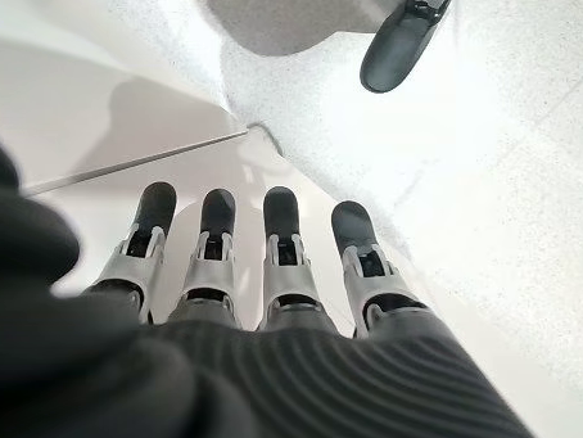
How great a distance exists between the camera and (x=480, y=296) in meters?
0.627

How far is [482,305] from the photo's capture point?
2.077ft

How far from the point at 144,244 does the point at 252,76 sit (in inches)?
20.69

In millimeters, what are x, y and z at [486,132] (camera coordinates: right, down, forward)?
(253, -119, 593)

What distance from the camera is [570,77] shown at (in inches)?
22.76

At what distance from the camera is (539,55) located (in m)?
0.572

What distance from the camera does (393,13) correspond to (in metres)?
0.548

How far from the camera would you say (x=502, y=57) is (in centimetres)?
57.3

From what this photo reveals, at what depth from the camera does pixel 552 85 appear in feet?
1.903

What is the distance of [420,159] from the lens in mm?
600

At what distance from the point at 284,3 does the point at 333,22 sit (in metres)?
0.075

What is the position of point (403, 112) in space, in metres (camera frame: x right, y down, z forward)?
(0.152, -0.151, 0.589)

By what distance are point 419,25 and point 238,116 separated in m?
0.260

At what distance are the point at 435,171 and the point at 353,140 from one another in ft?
0.382

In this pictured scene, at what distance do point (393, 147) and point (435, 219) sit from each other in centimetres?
11.6

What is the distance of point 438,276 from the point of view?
0.629 m

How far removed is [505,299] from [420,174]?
7.89 inches

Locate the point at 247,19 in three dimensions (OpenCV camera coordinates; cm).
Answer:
(-6.4, -29.2, 56.7)
